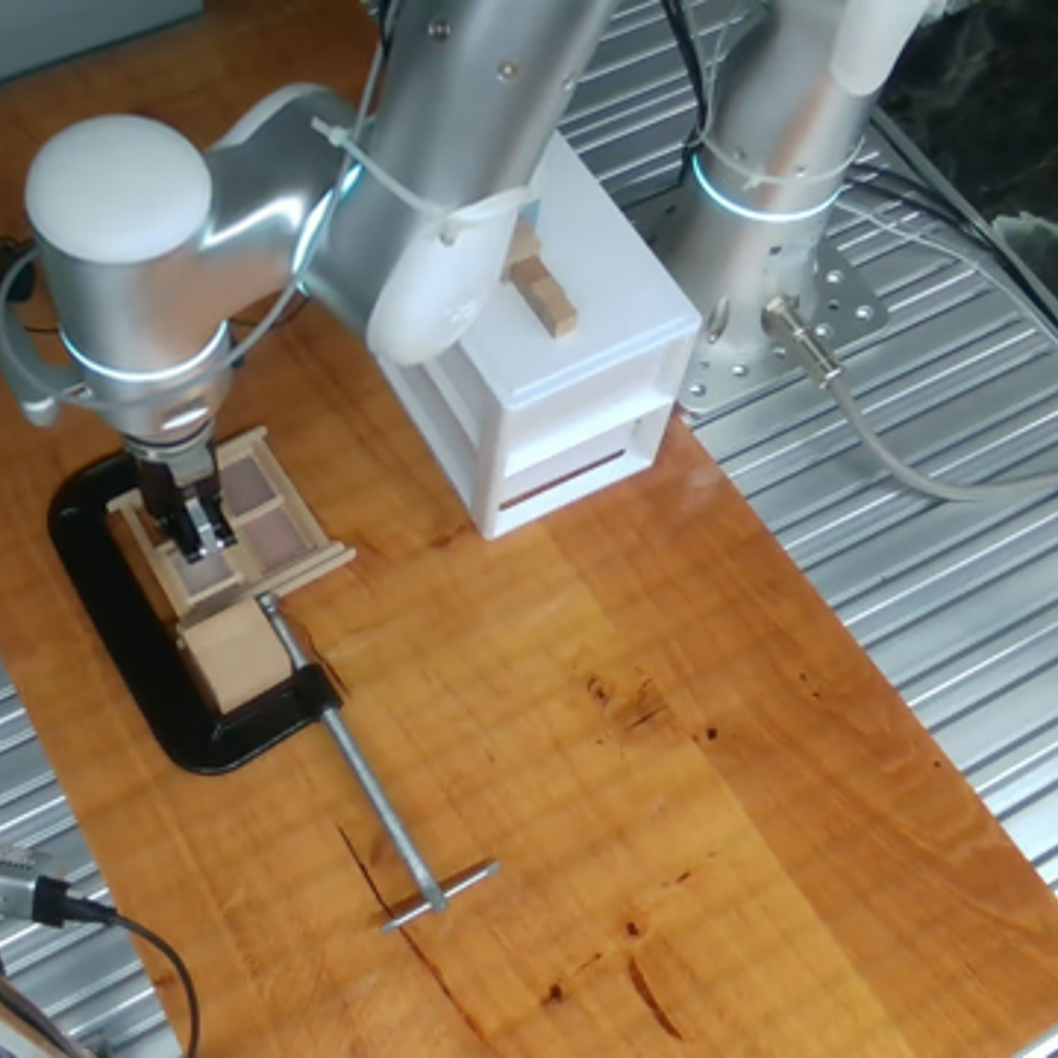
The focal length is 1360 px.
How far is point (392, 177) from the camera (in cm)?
71.0
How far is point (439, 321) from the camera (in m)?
0.751
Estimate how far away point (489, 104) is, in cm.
66.8
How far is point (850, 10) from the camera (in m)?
0.887
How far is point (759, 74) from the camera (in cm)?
98.5
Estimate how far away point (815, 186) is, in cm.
105.7
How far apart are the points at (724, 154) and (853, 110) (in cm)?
10.3
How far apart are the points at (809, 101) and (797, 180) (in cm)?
8.1
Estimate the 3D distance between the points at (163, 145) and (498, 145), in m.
0.168
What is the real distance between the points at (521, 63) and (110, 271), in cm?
23.6
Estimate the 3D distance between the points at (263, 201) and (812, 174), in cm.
50.7
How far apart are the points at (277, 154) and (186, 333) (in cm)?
11.5
